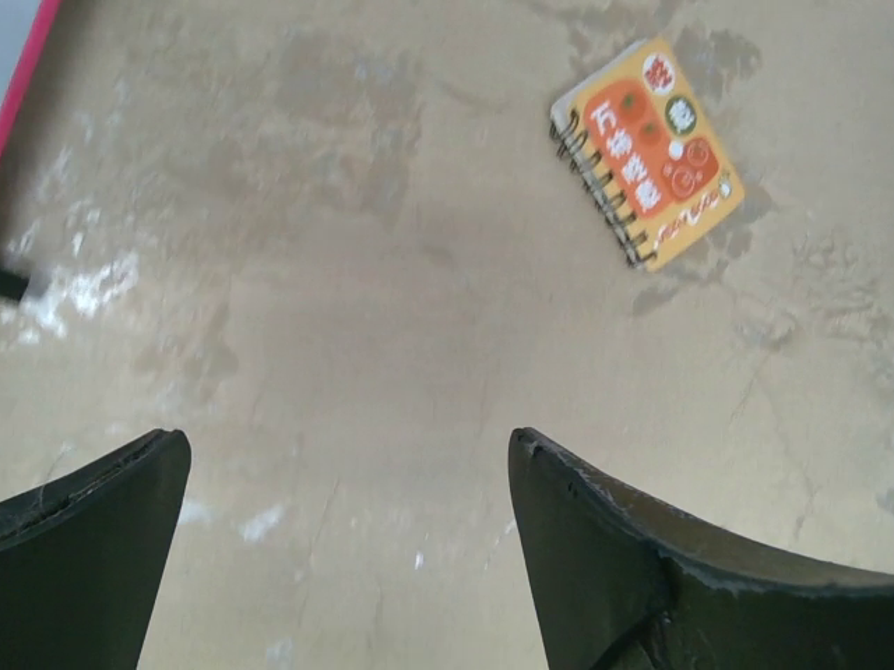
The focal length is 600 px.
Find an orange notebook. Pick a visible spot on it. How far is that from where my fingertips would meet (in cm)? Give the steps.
Where the fingertips would meet: at (344, 442), depth ~ 14.8 cm
Orange notebook: at (636, 140), depth ~ 31.7 cm
Forward = object depth - fingertip depth = 31.7 - 14.8 = 16.9 cm
Right of the fingertips ~ 14.6 cm
Down from the fingertips ~ -13.2 cm
Straight-line distance = sqrt(forward**2 + right**2 + down**2) = sqrt(16.9**2 + 14.6**2 + (-13.2)**2) = 25.9 cm
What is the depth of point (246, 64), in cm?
27.7
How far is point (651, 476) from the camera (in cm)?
35.2
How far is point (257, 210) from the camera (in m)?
0.28
